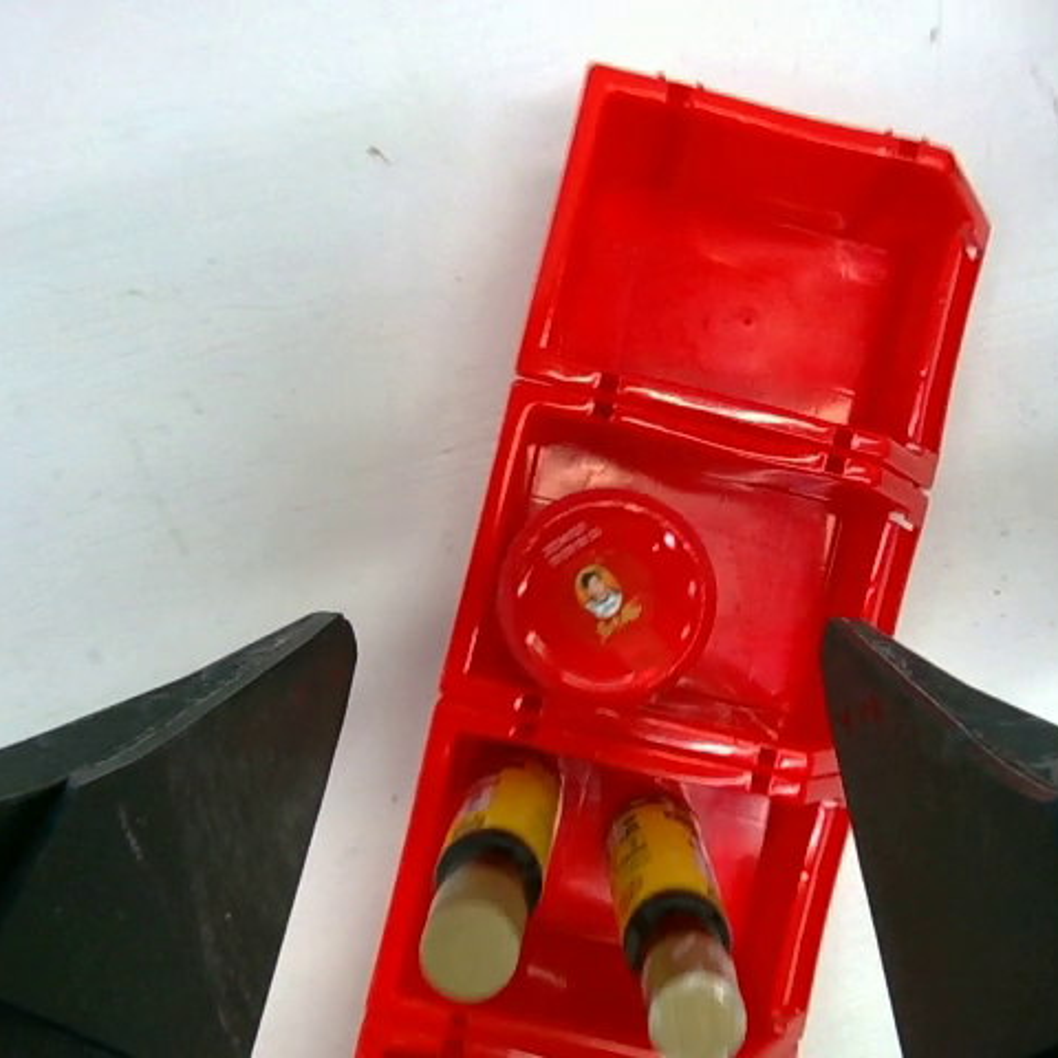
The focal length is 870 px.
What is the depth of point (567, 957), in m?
0.372
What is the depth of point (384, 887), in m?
0.393
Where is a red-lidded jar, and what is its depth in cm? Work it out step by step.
Pixel: (609, 594)
Endpoints: (502, 578), (714, 608)
Span in pixels = sqrt((714 - 502)^2 + (608 - 578)^2) = 214 px
Physical span ≈ 6.4 cm
Distance = focal length * physical span / span in pixels = 870 * 6.4 / 214 = 26.0 cm
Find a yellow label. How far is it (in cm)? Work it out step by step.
Pixel: (514, 803)
Endpoints: (466, 799), (556, 821)
Span in pixels = sqrt((556 - 466)^2 + (821 - 799)^2) = 93 px
Physical span ≈ 3.5 cm
Distance = focal length * physical span / span in pixels = 870 * 3.5 / 93 = 32.7 cm
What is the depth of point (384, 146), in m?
0.391
